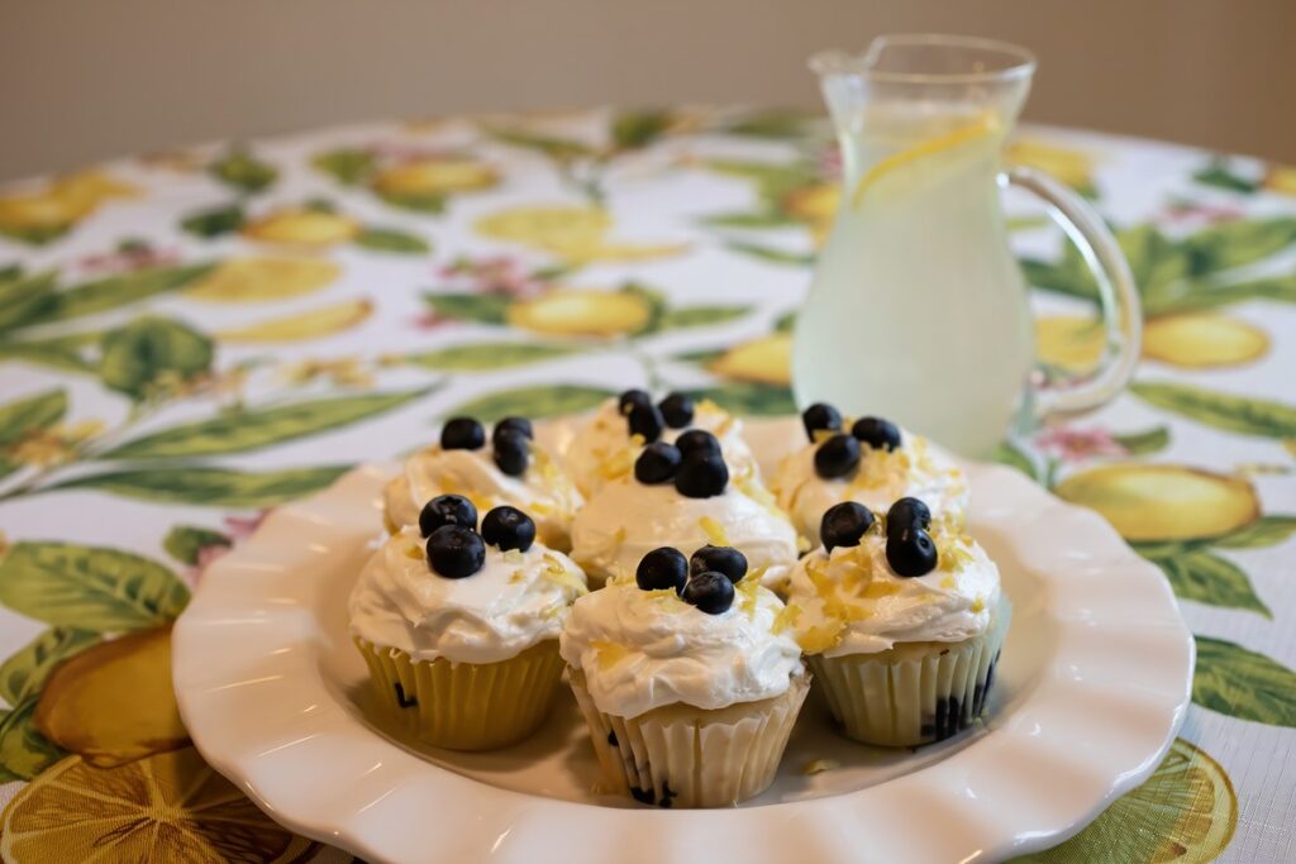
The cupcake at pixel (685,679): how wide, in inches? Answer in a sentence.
The physical width of the cupcake at pixel (685,679) comes out to 2.9 in.
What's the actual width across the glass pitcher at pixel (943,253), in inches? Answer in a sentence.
The estimated width of the glass pitcher at pixel (943,253) is 4.8 in.
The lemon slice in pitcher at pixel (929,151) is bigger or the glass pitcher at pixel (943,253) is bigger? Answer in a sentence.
For the lemon slice in pitcher at pixel (929,151) versus the glass pitcher at pixel (943,253), the larger object is the glass pitcher.
